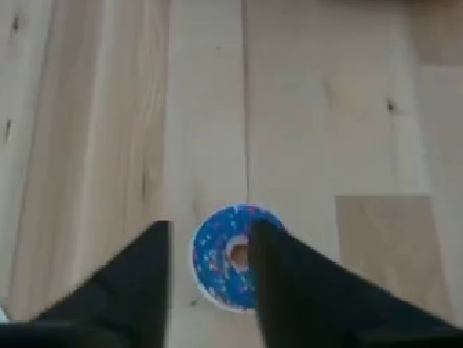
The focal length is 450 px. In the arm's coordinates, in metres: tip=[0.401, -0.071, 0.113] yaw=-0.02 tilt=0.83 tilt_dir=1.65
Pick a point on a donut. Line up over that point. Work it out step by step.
Donut: at (228, 256)
Going straight down, the gripper lands at: (221, 315)
Offset right in the image ≈ 0.005 m
Offset up in the image ≈ 0.023 m
Image right, in the arm's axes = (cos(yaw), sin(yaw)) = (cos(-0.02), sin(-0.02)) = (1.000, -0.020)
Image up, in the arm's axes = (-sin(yaw), cos(yaw)) = (0.020, 1.000)
Move = offset right × image right + offset up × image up = 0.005 × (1.000, -0.020) + 0.023 × (0.020, 1.000) = (0.005, 0.023) m
Target = tip + move = (0.401, -0.071) + (0.005, 0.023) = (0.406, -0.048) m
Length of the move = √(0.005² + 0.023²) = 0.024 m
Lined up already (within 0.02 m)? 0.024 ≥ 0.02, so no
